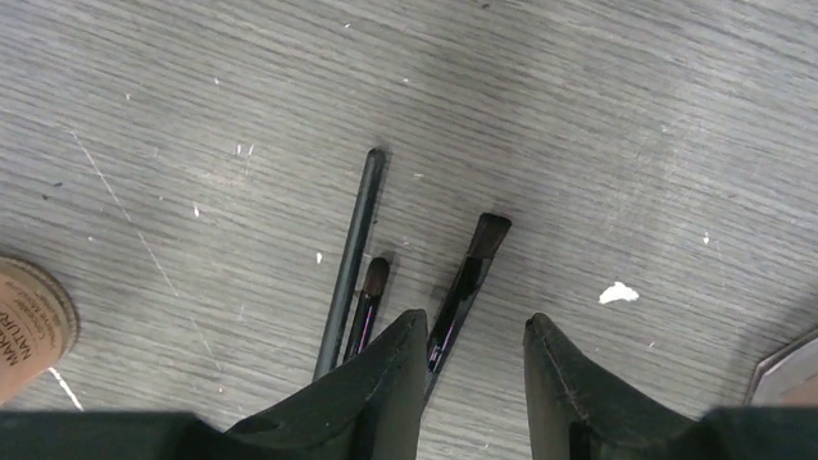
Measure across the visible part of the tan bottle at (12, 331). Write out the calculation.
Real size: about 3.8 cm
Edges: (12, 259), (12, 396)
Size in the image = 396 - 259 = 137 px
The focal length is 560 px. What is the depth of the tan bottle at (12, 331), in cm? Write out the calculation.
Distance = focal length * real size / size in the image = 560 * 3.8 / 137 = 15.5 cm
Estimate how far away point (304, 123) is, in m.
0.14
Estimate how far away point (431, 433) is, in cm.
17.6
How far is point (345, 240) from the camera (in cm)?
15.1
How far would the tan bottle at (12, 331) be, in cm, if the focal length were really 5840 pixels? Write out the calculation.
Distance = focal length * real size / size in the image = 5840 * 3.8 / 137 = 162.0 cm
